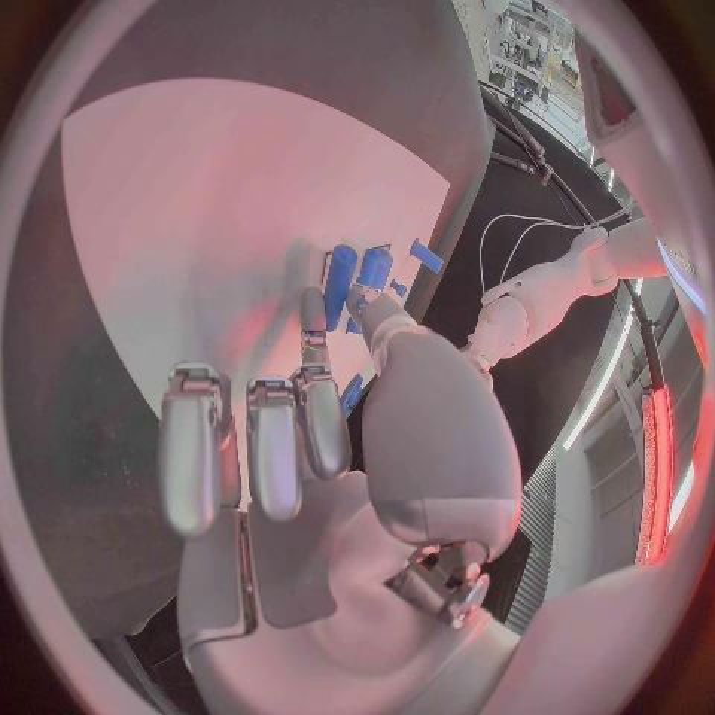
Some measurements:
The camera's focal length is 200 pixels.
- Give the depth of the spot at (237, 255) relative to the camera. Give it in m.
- 0.079 metres
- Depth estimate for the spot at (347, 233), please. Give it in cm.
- 13.4 centimetres
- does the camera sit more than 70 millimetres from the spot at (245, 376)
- yes
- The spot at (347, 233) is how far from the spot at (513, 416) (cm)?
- 116.8 centimetres
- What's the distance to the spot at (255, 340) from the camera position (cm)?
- 11.7 centimetres
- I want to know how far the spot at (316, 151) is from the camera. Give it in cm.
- 8.1 centimetres
